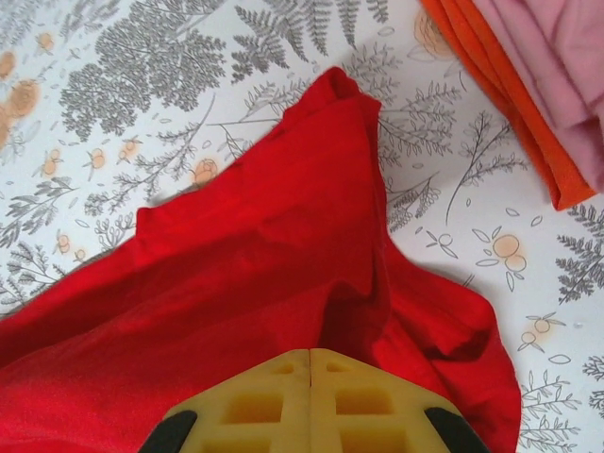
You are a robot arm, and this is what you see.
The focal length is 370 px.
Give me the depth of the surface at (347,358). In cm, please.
8.3 cm
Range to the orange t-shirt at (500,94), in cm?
19.0 cm
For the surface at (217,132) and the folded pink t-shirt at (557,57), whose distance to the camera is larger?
The surface at (217,132)
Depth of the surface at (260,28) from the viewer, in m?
0.242 m
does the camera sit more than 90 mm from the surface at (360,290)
Yes
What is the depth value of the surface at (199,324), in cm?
22.2 cm
